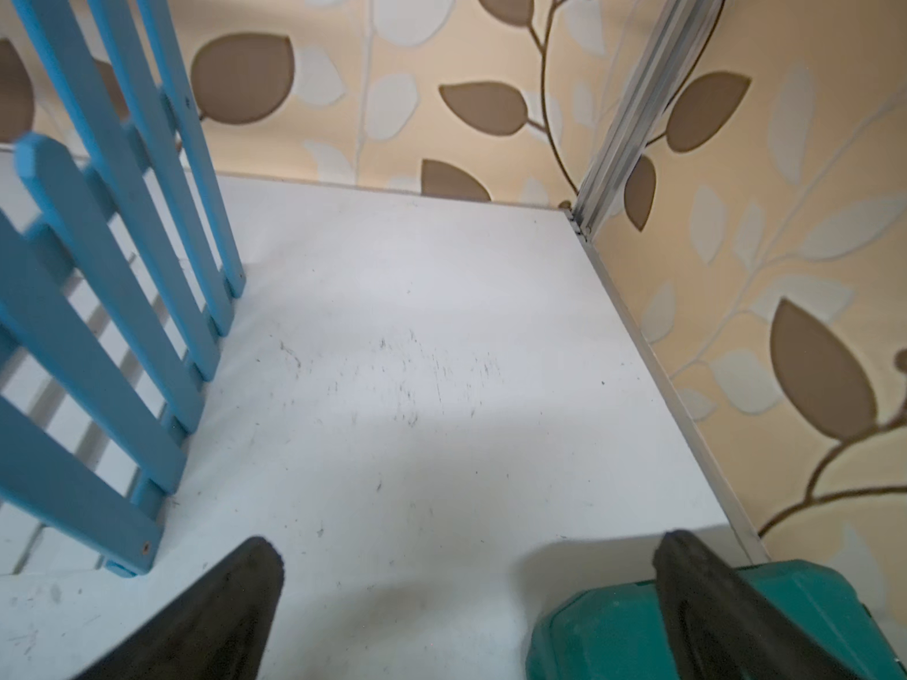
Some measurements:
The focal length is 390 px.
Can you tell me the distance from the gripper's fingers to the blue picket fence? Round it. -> 15 centimeters
